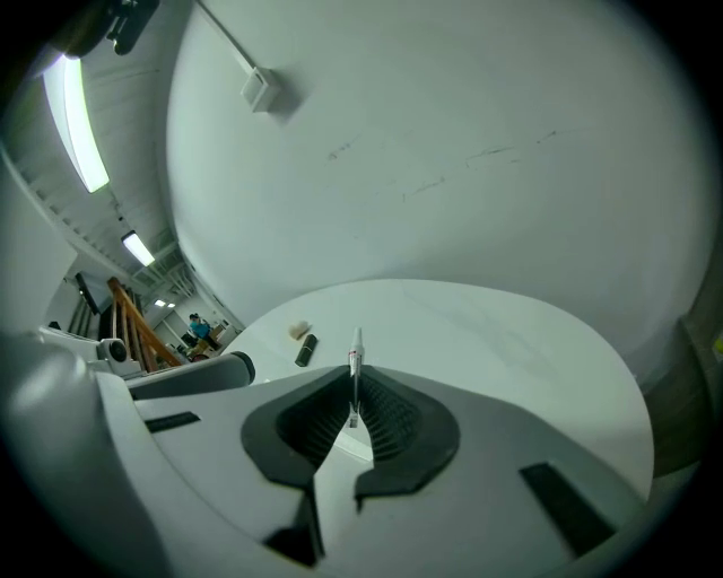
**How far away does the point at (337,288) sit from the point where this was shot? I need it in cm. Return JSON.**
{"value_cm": 58.5}

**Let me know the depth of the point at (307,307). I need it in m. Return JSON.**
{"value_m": 0.589}

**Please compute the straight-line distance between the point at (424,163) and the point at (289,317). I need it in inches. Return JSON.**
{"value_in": 24.2}

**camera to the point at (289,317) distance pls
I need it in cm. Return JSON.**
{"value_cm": 60.3}

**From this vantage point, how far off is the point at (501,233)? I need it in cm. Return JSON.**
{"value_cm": 26.6}

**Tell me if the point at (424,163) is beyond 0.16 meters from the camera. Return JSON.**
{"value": true}

